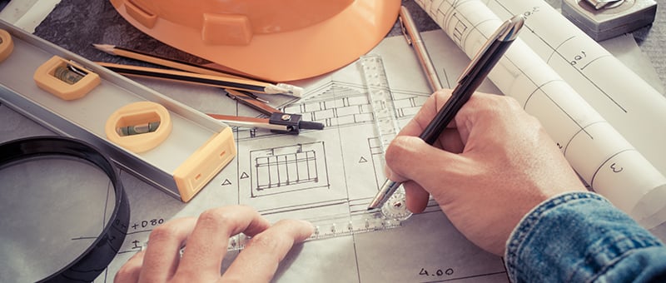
**how far point (x=439, y=164) from the drawing compass at (x=265, y=109)
(Unit: inches) Tell me briefly.**
About 6.6 inches.

**How far into the scene is the pen at (x=461, y=91), counting from the camera (inches)? Tell me briefly.**
It's roughly 18.0 inches from the lens.

**what's the gap in depth from point (x=449, y=163) to the drawing compass at (x=265, y=109)
(Unit: inches) Tell me briefly.**
4.9 inches.

**Is point (x=65, y=174) more than 10 inches from where the picture was taken?**
yes

**How far does the camera sit from point (x=326, y=102) (inches)? Tell me briefly.**
The depth is 23.0 inches.

**What's the depth to point (x=439, y=164) (inches)? Tell me briefly.**
Maybe 17.8 inches.

**Not the pixel distance, the real one: how far is point (x=449, y=163) from the pen at (x=461, y=91) (inches)? Tell me briefly.**
It comes to 1.6 inches.

